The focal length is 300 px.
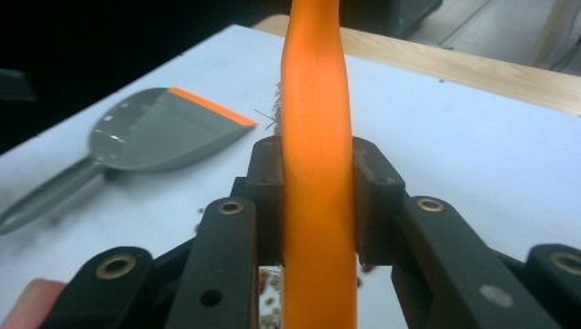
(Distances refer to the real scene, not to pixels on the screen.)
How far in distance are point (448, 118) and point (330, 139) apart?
10.68 inches

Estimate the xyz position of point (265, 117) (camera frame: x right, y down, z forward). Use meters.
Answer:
(-0.029, -0.058, 0.361)

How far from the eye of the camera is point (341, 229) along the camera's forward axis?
0.088m

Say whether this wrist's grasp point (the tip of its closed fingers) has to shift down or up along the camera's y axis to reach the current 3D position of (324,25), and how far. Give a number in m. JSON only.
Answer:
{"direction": "up", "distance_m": 0.048}

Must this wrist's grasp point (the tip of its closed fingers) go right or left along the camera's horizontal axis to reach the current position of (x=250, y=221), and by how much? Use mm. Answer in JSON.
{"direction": "left", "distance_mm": 18}

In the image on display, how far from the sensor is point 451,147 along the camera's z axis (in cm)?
28.0

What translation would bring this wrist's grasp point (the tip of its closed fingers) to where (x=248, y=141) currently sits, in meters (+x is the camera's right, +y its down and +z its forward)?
(-0.055, -0.035, 0.224)

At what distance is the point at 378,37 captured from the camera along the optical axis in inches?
18.79

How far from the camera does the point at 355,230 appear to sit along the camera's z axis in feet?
0.294

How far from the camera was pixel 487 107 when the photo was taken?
30.6 cm

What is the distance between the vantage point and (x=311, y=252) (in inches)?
3.38

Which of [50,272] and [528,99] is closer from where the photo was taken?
[50,272]

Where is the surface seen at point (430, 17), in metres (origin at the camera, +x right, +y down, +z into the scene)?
(0.896, -0.938, 1.867)

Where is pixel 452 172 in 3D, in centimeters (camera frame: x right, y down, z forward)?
(14.4, 0.6, 26.1)

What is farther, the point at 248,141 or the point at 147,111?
the point at 147,111

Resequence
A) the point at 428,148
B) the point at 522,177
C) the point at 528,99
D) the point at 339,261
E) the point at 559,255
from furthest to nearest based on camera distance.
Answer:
the point at 528,99, the point at 428,148, the point at 522,177, the point at 339,261, the point at 559,255

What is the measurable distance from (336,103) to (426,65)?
0.381 meters

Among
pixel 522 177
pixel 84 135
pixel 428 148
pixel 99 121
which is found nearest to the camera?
pixel 522 177

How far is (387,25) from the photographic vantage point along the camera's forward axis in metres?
1.468

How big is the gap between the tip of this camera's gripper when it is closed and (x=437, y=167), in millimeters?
198

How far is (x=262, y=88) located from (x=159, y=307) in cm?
36.7

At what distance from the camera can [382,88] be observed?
35.8 centimetres

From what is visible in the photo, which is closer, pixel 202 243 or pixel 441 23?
pixel 202 243

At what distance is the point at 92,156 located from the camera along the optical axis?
1.039ft

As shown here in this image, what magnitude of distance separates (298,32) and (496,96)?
1.049 feet

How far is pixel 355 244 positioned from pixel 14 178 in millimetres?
452

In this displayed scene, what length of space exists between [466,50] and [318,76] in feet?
6.104
